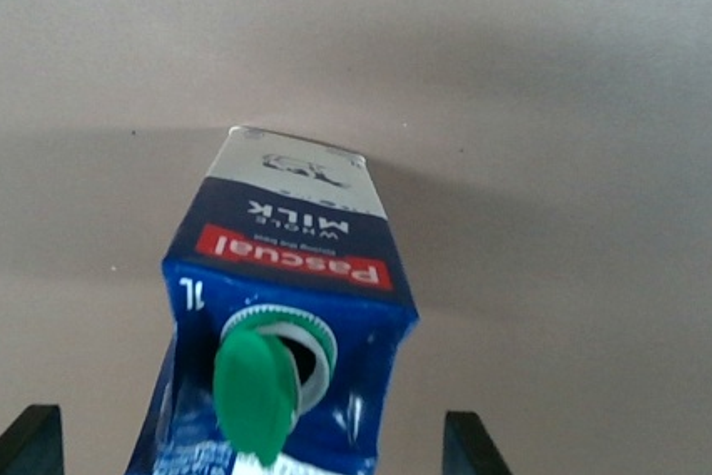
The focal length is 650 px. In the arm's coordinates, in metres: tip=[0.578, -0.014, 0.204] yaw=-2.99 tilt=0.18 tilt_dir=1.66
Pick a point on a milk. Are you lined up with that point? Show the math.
Milk: at (284, 355)
Where the gripper would land: (253, 446)
Gap right in the image ≈ 0.009 m
Gap up in the image ≈ 0.026 m
Image right, in the arm's axes = (cos(yaw), sin(yaw)) = (cos(-2.99), sin(-2.99)) = (-0.989, -0.151)
Image up, in the arm's axes = (-sin(yaw), cos(yaw)) = (0.151, -0.989)
Move = gap right × image right + gap up × image up = 0.009 × (-0.989, -0.151) + 0.026 × (0.151, -0.989) = (-0.005, -0.027) m
Goal = tip + move = (0.578, -0.014) + (-0.005, -0.027) = (0.573, -0.041) m
Distance to move = √((-0.005)² + (-0.027)²) = 0.027 m
Lined up (within 0.02 m)? 0.027 ≥ 0.02, so no
